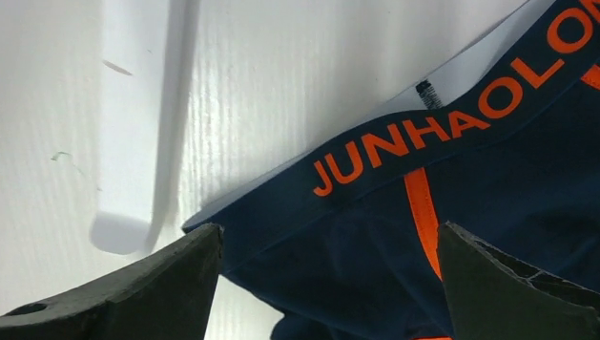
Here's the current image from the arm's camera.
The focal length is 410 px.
more distant: the spot at pixel (117,202) or the spot at pixel (514,3) - the spot at pixel (117,202)
Euclidean distance the spot at pixel (514,3) to the spot at pixel (85,195) - 9.5 inches
viewer distance to the spot at pixel (1,97) - 8.7 inches
the spot at pixel (338,335) z distance from camera - 8.7 inches
line length the spot at pixel (338,335) to the spot at pixel (70,91) - 7.4 inches
the spot at pixel (85,195) observed depth - 9.3 inches
